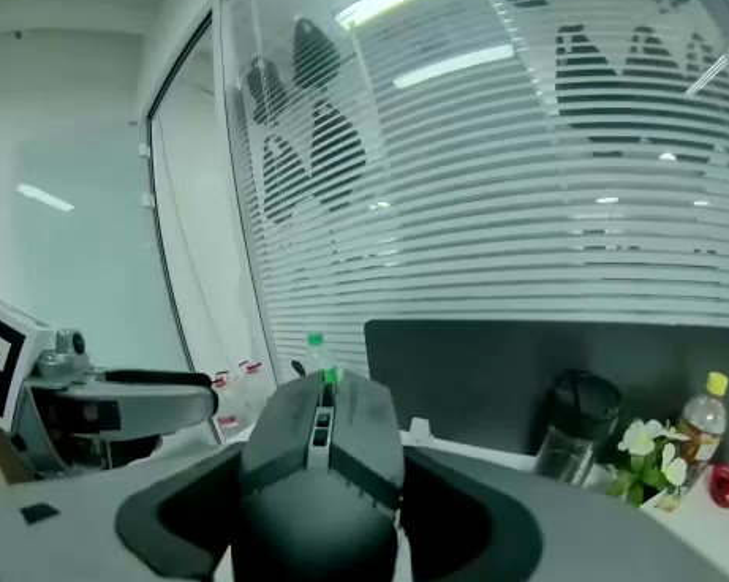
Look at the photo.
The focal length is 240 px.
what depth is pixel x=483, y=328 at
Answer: ~34 cm
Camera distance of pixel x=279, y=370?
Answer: ~67 cm
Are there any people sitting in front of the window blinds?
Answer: No, nobody is there.
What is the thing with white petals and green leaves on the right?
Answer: It is a small plant with white flowers, possibly artificial.
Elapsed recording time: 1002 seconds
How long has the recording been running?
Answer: 1002 seconds
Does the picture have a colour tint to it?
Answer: Yes, a cool greenish tint.
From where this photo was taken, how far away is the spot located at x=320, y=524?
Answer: ~6 cm
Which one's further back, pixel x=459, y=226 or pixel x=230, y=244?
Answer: pixel x=230, y=244
